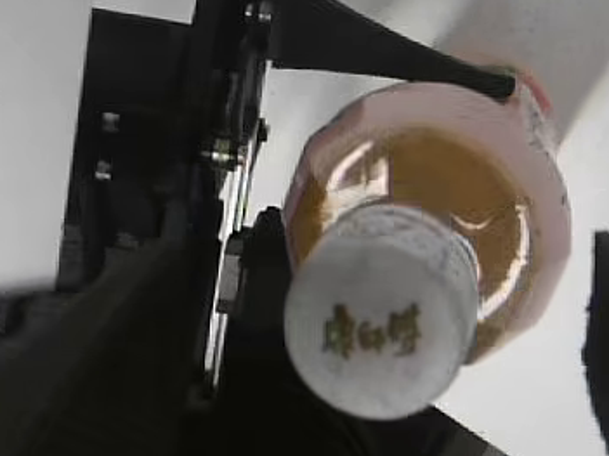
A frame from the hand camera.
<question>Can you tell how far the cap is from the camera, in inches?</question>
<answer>5.0 inches</answer>
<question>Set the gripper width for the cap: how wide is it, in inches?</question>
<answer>1.1 inches</answer>
